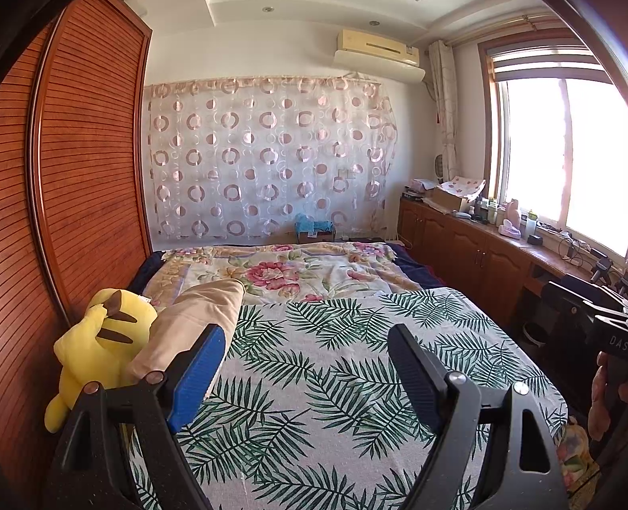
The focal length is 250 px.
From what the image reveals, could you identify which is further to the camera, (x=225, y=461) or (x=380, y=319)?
(x=380, y=319)

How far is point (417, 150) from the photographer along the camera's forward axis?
6.863 ft

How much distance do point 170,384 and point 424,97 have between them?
105.96 inches

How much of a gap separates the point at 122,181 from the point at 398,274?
1378mm

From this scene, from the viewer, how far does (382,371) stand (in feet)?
1.081

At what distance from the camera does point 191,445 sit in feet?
0.647

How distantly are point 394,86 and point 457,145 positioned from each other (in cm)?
79.1

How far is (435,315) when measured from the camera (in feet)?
1.504

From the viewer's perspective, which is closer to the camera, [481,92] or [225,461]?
[225,461]

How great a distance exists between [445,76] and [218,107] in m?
1.973

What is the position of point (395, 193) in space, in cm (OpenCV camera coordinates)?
(77.6, -58.5, 220.7)

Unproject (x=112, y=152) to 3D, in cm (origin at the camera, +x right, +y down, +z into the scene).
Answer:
(-81.6, -43.6, 69.6)

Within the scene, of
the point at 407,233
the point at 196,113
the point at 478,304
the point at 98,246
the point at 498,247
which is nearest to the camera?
the point at 98,246

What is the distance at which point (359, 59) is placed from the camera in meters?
1.518

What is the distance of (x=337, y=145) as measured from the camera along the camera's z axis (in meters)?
1.949

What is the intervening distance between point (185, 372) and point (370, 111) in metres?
2.295

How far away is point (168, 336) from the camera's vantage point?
1.093 ft

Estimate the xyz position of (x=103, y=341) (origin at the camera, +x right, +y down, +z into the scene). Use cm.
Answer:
(-46.4, 18.6, 37.3)

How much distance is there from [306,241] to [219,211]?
775 mm

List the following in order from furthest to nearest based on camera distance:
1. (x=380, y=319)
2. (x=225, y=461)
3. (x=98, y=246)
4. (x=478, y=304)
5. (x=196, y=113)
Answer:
(x=196, y=113) > (x=478, y=304) > (x=98, y=246) > (x=380, y=319) > (x=225, y=461)

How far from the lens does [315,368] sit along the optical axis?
0.337 meters

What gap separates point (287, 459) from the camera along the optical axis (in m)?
0.200

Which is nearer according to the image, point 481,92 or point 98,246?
point 98,246
